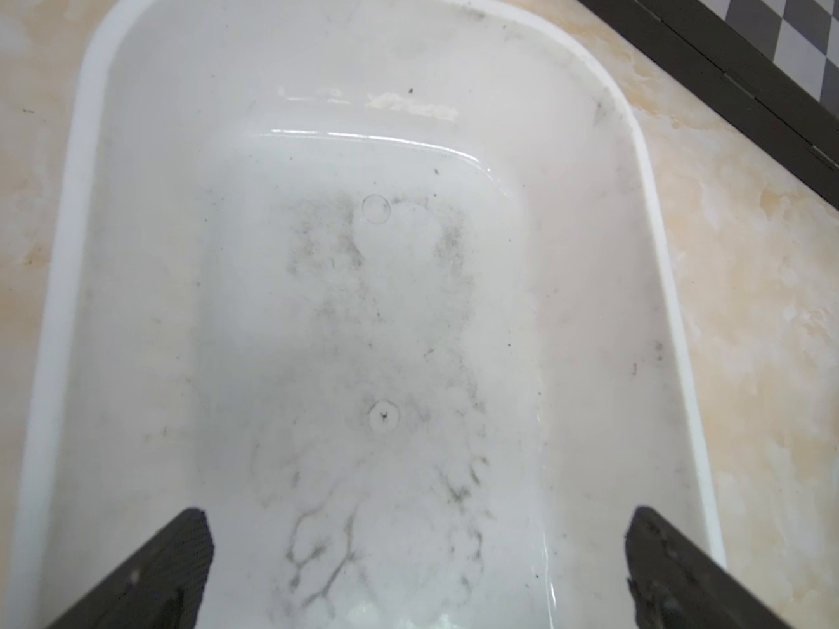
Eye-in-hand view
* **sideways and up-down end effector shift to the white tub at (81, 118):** left 7.4 cm, then up 7.8 cm
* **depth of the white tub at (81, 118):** 9.3 cm
